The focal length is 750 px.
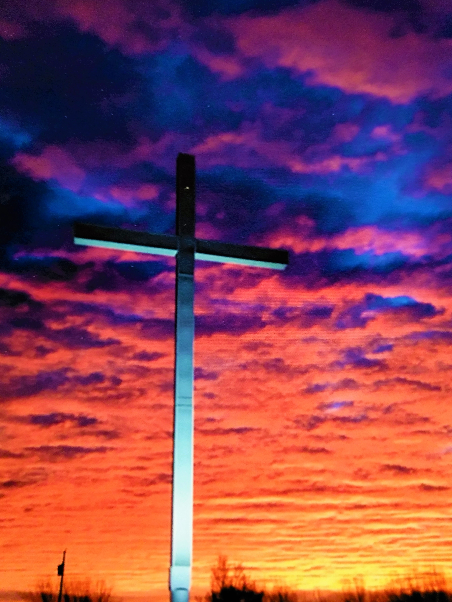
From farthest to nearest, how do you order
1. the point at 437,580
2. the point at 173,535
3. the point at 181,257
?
the point at 437,580
the point at 181,257
the point at 173,535

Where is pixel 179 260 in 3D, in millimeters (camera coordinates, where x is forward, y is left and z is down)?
(8161, 504, -441)

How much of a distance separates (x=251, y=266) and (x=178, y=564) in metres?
6.43

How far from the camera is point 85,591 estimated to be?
35213 millimetres

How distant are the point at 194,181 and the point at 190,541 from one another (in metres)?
3.95

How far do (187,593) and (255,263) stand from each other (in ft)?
12.6

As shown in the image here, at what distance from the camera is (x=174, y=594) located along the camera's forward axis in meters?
6.52

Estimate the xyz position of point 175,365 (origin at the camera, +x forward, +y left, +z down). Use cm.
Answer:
(719, 48, 61)

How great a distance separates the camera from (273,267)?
9.15m

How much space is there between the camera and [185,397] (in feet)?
23.5

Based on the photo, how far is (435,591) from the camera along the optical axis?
115ft

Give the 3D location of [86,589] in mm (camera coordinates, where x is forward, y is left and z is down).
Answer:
(34992, 6428, 13325)

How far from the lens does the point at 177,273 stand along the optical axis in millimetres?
7971

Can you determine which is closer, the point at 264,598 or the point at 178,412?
the point at 178,412

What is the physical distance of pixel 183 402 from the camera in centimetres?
713

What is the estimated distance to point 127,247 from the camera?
850 centimetres

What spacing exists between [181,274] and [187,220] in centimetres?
78

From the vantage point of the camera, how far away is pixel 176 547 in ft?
21.7

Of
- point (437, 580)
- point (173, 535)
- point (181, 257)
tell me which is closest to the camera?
point (173, 535)

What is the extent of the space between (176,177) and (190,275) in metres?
1.85

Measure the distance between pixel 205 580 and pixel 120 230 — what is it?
28.7 meters

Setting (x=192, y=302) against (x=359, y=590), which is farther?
(x=359, y=590)

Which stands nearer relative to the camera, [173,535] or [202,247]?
[173,535]
